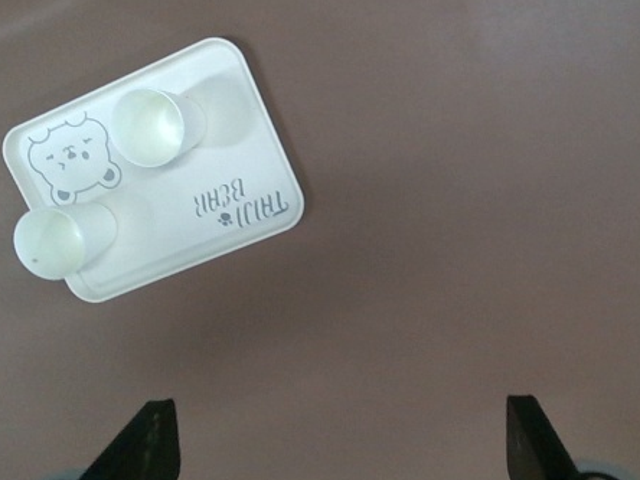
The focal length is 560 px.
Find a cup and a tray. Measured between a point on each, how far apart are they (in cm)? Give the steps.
Cup: at (56, 238), depth ≈ 56.9 cm
Tray: at (229, 193), depth ≈ 62.9 cm
Offset in the image plane ≈ 16.9 cm
Depth offset = 62.9 - 56.9 = 6.0 cm
Distance = sqrt(offset in the image plane^2 + depth offset^2) = sqrt(16.9^2 + 6.0^2) = 17.9 cm
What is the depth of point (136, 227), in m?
0.647
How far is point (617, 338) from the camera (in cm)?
61.9
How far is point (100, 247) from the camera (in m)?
0.619
